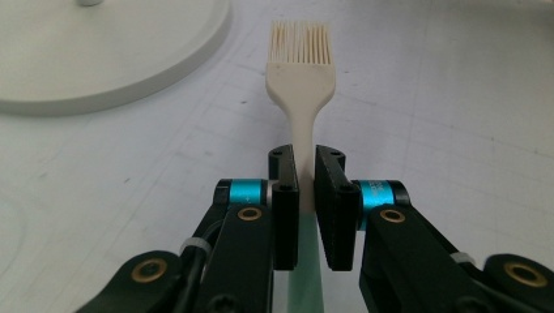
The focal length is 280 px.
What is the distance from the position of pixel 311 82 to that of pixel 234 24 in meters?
0.136

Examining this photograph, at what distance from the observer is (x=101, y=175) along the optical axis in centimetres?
14.7

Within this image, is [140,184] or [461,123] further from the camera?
[461,123]

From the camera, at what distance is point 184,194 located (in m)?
0.143

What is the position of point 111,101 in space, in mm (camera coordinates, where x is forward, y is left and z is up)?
(169, 99, 33)

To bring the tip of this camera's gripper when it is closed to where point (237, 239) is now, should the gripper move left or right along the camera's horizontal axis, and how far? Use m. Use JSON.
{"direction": "left", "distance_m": 0.018}

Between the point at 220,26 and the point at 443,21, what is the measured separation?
0.188 meters

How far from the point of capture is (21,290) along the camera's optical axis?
117 mm

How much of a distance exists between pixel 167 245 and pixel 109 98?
9.8 cm

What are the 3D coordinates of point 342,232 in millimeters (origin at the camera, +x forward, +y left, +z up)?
(74, -17, -20)

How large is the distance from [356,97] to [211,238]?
0.149 m

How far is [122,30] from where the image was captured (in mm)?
195

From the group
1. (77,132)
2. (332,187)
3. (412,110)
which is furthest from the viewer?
(412,110)

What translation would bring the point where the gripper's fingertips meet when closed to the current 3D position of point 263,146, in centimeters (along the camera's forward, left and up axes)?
(4.8, 1.7, 1.3)

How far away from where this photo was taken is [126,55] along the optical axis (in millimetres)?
181

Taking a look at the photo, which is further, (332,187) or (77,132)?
(77,132)

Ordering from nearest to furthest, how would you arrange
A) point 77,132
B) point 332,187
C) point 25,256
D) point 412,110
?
point 332,187
point 25,256
point 77,132
point 412,110

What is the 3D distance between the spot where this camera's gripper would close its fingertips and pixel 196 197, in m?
0.059

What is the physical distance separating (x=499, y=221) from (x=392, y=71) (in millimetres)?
115

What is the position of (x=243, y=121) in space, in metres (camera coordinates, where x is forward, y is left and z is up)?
(0.170, 0.020, 0.021)

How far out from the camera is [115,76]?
171 millimetres

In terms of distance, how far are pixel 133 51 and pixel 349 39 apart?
156mm

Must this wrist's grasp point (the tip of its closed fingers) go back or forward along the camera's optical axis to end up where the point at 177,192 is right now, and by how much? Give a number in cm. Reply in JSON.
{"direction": "forward", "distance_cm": 3.0}

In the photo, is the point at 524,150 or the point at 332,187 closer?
the point at 332,187

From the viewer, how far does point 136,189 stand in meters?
0.144

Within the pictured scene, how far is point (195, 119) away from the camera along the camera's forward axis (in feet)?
0.558

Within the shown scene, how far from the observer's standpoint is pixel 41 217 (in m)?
0.134
